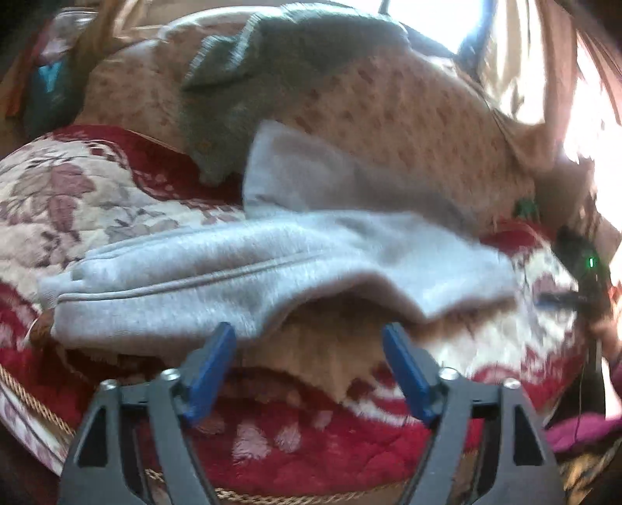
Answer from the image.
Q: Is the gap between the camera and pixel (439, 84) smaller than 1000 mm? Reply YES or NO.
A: YES
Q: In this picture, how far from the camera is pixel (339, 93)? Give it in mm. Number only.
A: 464
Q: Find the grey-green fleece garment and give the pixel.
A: (253, 78)
